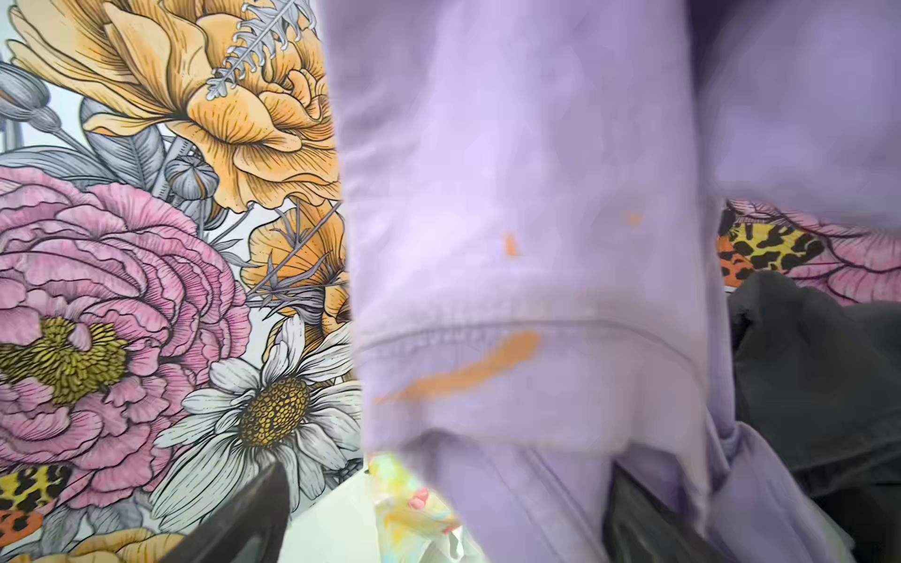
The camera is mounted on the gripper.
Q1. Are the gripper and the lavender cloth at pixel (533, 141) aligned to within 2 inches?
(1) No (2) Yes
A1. 1

